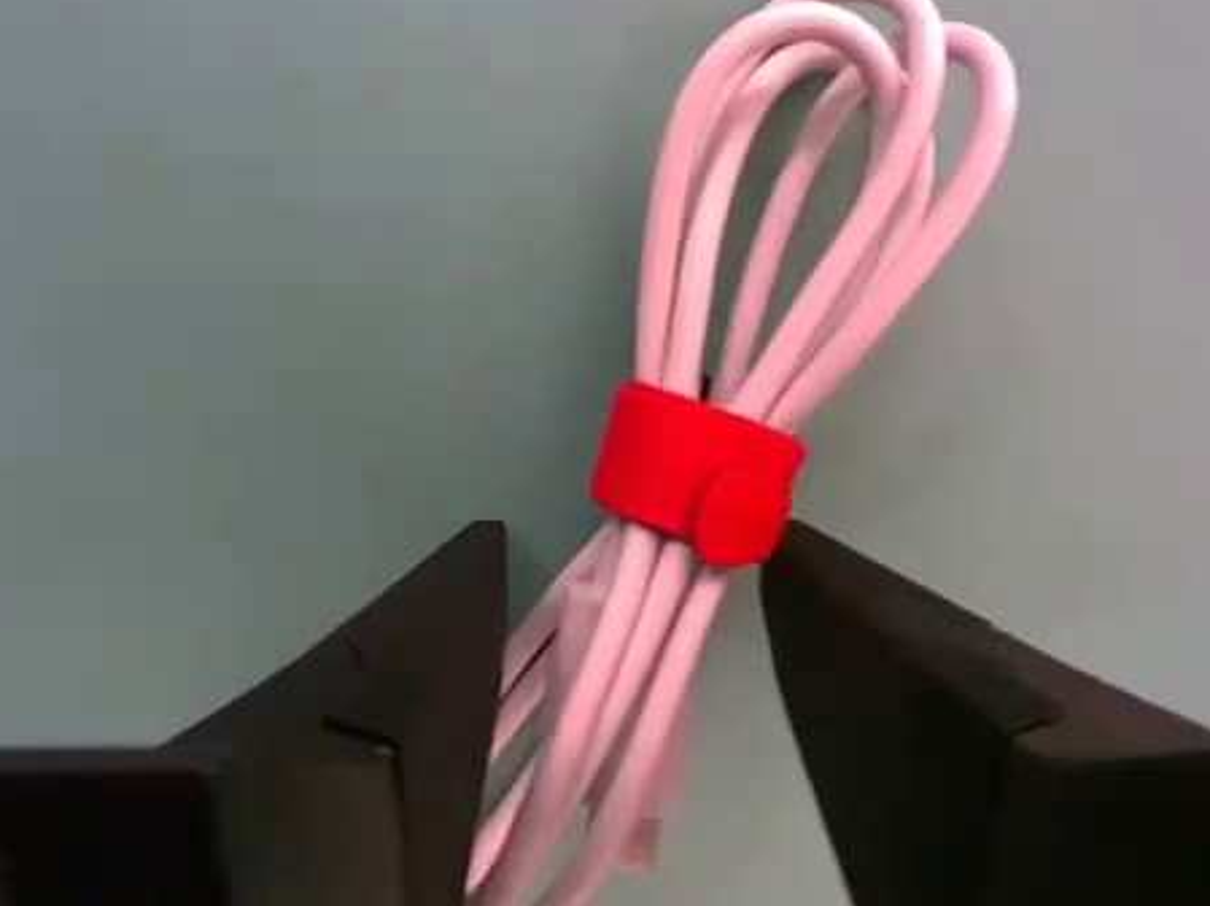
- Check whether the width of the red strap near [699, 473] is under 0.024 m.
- Yes.
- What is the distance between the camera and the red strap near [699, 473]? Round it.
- 8 cm.
